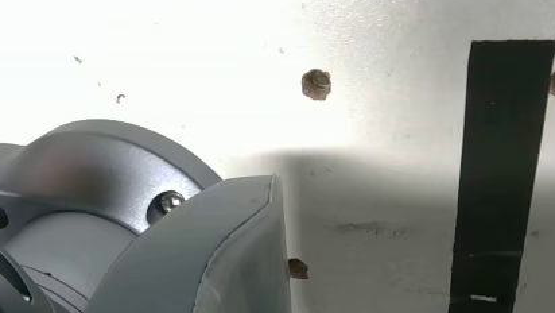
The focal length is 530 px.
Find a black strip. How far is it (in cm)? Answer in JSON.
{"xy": [509, 73], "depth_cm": 13.3}
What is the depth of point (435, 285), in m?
0.17
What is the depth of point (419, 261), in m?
0.17
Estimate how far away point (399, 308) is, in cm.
18.3
